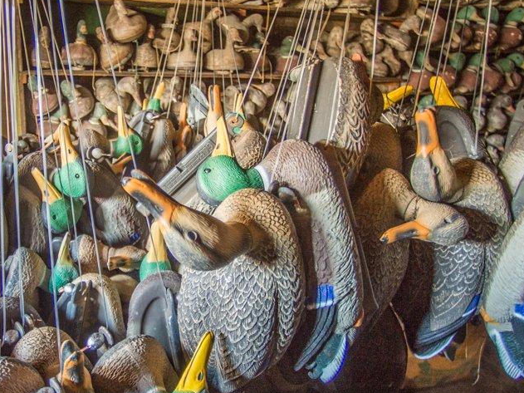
The camera's distance to the duck decoy at pixel (x=466, y=252) comes out to 0.784 m.
